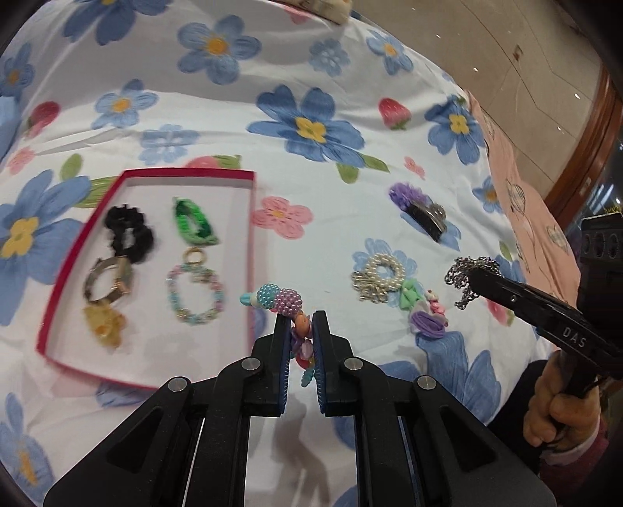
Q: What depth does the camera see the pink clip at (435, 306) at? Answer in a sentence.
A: It's about 10.7 in away.
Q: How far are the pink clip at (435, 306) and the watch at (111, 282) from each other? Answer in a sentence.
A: I'd say 15.1 in.
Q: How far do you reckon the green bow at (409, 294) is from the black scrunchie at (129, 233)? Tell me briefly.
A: Roughly 13.4 in in a straight line.
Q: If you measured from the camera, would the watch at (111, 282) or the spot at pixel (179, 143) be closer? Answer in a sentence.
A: I'd say the watch at (111, 282).
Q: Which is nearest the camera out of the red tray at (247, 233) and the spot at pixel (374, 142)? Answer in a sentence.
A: I'd say the red tray at (247, 233).
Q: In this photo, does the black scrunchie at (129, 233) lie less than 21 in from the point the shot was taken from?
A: yes
